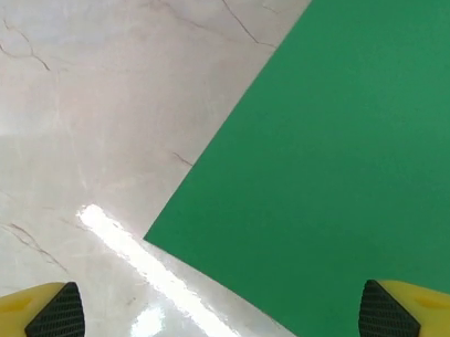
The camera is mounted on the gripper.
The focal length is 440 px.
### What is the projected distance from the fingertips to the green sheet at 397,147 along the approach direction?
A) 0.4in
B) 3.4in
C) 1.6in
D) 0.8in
C) 1.6in

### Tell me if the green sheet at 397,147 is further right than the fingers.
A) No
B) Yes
B) Yes

